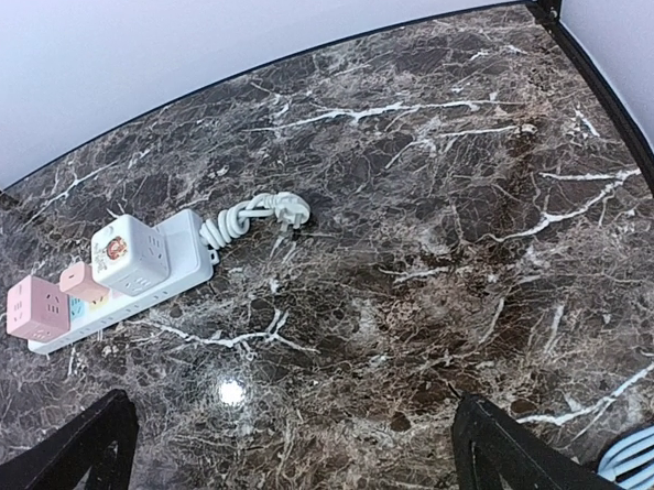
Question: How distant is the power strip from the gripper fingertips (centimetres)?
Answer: That's about 29.1 cm.

